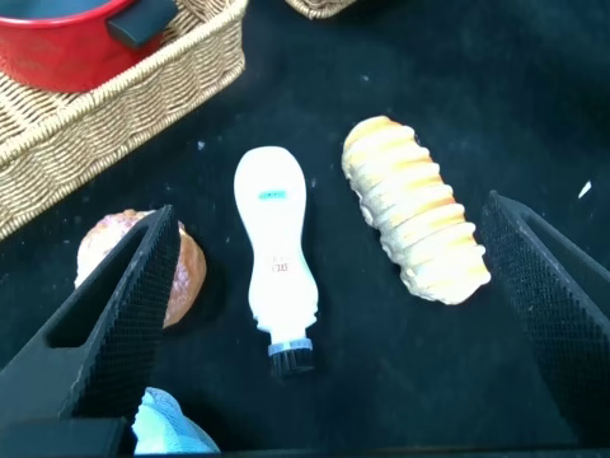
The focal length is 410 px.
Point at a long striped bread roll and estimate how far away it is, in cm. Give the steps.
Pixel: (411, 209)
Edge pixels: (360, 124), (465, 298)
Apparent size = sqrt((465 - 360)^2 + (298 - 124)^2) = 203 px
Physical size ≈ 14.3 cm
Distance from the camera = focal length * physical size / apparent size = 410 * 14.3 / 203 = 28.9 cm
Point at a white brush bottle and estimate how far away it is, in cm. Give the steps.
Pixel: (270, 180)
Edge pixels: (264, 146), (295, 372)
Apparent size = sqrt((295 - 264)^2 + (372 - 146)^2) = 228 px
Physical size ≈ 14.8 cm
Distance from the camera = focal length * physical size / apparent size = 410 * 14.8 / 228 = 26.6 cm
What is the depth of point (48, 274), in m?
0.27
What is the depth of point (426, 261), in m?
0.27
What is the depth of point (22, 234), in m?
0.28
